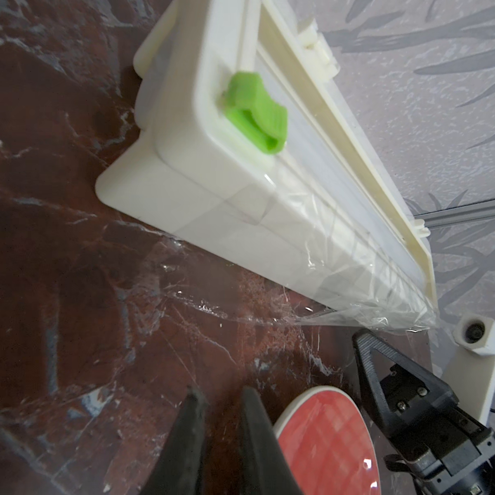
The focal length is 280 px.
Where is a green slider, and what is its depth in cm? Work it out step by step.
Location: (258, 116)
Endpoints: (229, 82), (285, 140)
Span in pixels = sqrt((285 - 229)^2 + (140 - 82)^2) = 81 px
True span ≈ 2.2 cm
Depth = focal length * true span / span in pixels = 280 * 2.2 / 81 = 7.6 cm
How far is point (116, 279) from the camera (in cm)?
12.8
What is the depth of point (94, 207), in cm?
12.5
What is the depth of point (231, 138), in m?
0.078
